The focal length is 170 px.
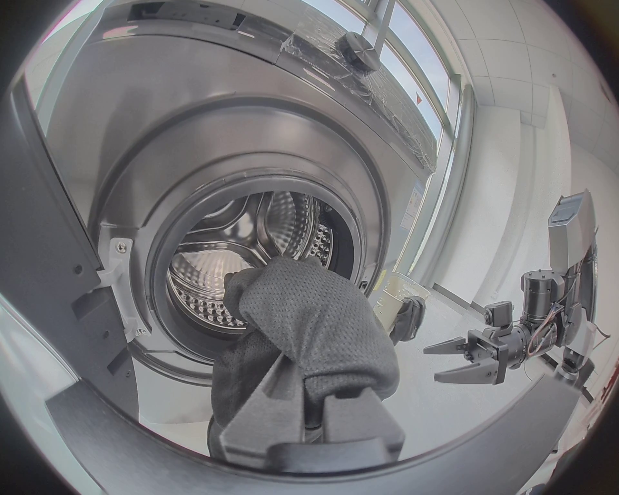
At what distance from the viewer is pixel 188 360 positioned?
189 mm

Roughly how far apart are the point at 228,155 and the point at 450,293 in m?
2.54

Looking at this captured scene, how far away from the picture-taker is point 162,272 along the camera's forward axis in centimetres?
13.6

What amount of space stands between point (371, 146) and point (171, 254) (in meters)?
0.27

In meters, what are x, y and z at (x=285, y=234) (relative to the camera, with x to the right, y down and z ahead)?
(-0.079, -0.042, 0.549)

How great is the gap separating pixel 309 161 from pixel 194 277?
17.45 inches

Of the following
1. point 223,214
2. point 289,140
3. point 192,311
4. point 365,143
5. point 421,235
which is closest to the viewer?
point 289,140

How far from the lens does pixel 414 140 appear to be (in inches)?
9.01

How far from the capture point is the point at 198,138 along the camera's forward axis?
0.11 m

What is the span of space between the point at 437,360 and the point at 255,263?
45.80 inches

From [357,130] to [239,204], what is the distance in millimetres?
340

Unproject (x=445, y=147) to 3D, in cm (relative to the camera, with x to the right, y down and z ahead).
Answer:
(151.8, -111.0, 136.6)

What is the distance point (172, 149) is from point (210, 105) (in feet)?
0.16

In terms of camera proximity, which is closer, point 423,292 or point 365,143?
point 365,143

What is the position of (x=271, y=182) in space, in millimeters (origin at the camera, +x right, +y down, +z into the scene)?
(-38, -65, 162)

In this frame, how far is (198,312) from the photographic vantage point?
26.0 centimetres

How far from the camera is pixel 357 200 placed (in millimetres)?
239

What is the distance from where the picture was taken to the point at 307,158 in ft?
0.57

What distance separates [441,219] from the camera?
5.255ft

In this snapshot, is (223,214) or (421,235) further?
(421,235)

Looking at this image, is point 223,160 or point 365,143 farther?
point 365,143

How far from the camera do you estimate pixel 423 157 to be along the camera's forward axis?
0.866ft

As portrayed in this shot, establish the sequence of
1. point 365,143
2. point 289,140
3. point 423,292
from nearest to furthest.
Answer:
point 289,140
point 365,143
point 423,292
